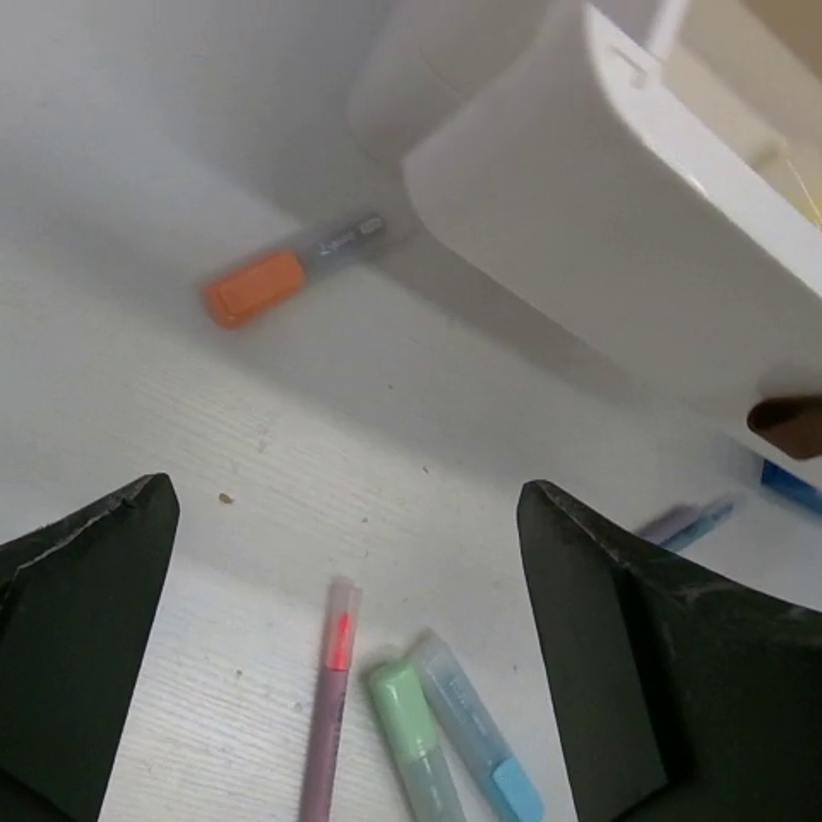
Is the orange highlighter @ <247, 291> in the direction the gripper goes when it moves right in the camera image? No
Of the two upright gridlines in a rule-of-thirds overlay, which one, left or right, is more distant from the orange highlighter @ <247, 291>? Right
